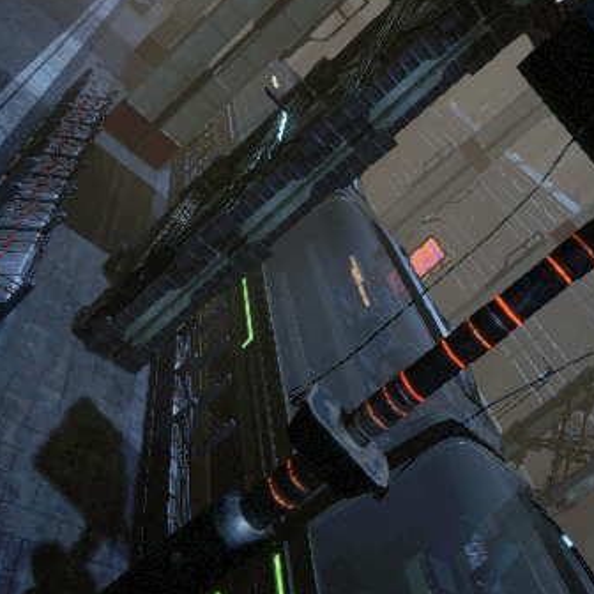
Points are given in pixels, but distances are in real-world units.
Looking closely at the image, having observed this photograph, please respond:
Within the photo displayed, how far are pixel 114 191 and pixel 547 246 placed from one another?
17.4 m

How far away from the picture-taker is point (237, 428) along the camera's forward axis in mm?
11512

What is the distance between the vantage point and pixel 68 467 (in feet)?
30.2

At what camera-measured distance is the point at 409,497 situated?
859cm

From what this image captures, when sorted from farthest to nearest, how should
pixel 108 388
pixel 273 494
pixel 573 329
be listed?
pixel 573 329 > pixel 108 388 > pixel 273 494

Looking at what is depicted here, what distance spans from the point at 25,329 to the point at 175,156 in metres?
12.4

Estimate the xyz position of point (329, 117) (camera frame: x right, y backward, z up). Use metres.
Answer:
(0.59, -9.32, 3.03)

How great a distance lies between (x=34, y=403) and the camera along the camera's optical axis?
9535 millimetres

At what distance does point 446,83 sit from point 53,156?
9387 millimetres

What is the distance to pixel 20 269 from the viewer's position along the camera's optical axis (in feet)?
33.2

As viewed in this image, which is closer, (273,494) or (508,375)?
(273,494)

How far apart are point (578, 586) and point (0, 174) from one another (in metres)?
12.9

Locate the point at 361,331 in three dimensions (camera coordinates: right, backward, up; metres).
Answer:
(1.39, -11.55, -0.67)

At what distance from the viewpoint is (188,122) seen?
18.7m

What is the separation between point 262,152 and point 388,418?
787 centimetres

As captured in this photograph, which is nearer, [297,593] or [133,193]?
[297,593]

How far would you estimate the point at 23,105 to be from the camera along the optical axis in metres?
15.7

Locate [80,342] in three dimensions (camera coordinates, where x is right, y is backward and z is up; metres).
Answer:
(-3.82, -11.22, -0.76)

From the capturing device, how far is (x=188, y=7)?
85.5 feet

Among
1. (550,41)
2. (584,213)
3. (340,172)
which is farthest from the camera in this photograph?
(584,213)

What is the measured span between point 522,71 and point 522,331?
3642 centimetres

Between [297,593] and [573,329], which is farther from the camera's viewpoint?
[573,329]

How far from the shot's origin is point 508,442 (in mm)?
19090
